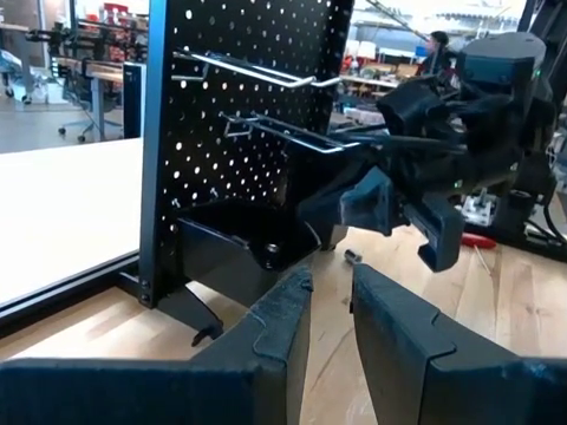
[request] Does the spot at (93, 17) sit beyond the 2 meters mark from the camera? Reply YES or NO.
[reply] YES
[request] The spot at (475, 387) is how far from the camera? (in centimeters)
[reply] about 4.5 centimeters
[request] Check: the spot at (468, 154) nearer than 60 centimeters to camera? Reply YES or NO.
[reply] YES
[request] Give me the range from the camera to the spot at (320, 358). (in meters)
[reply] about 0.340 meters
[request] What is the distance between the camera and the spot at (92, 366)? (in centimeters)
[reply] about 3.6 centimeters
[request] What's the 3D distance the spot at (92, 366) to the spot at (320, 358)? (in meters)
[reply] about 0.330 meters
